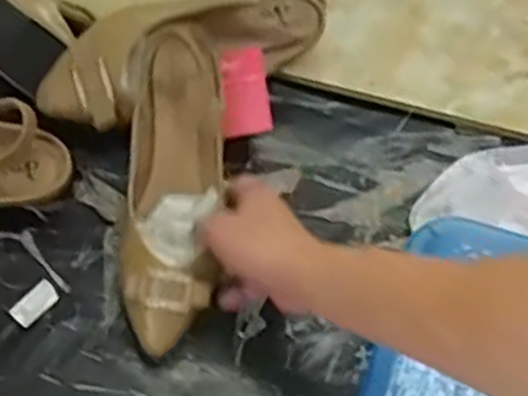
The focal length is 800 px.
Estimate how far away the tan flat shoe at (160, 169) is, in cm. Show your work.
Opposite edges: (173, 28), (158, 359)
Physical size across the line of sight ~ 27.0 cm
Apparent size = sqrt((173 - 158)**2 + (359 - 28)**2) = 331 px
Depth = focal length * physical size / apparent size = 800 * 27.0 / 331 = 65.3 cm
